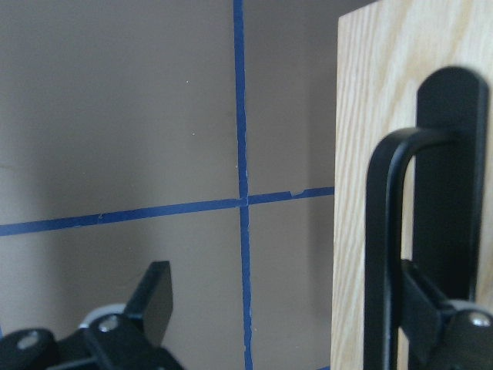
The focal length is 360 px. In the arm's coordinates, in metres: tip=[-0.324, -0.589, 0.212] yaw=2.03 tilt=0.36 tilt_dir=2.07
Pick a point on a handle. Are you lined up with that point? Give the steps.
Handle: pixel (380, 254)
Going straight down, the gripper lands at: (194, 186)
Gap right in the image ≈ 0.025 m
Gap up in the image ≈ 0.017 m (as if seen from straight overhead; perspective puts the point's pixel below the landing spot)
Image right, in the arm's axes = (cos(yaw), sin(yaw)) = (cos(2.03), sin(2.03)) = (-0.443, 0.896)
Image up, in the arm's axes = (-sin(yaw), cos(yaw)) = (-0.896, -0.443)
Move = gap right · image right + gap up · image up = 0.025 · (-0.443, 0.896) + 0.017 · (-0.896, -0.443) = (-0.026, 0.015) m
New position = tip + move = (-0.324, -0.589) + (-0.026, 0.015) = (-0.350, -0.574) m
Length of the move = √((-0.026)² + 0.015²) = 0.030 m
Lined up (within 0.02 m)? 0.030 ≥ 0.02, so no
